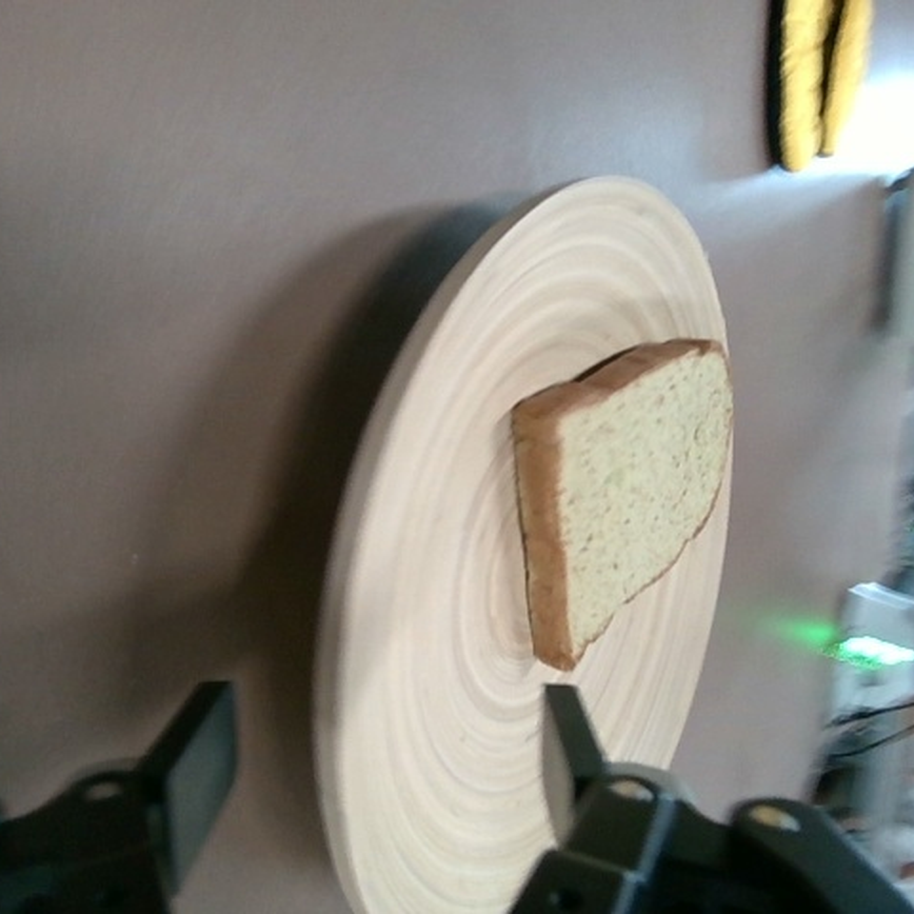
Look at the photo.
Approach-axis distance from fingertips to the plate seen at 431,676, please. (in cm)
roughly 8.3 centimeters
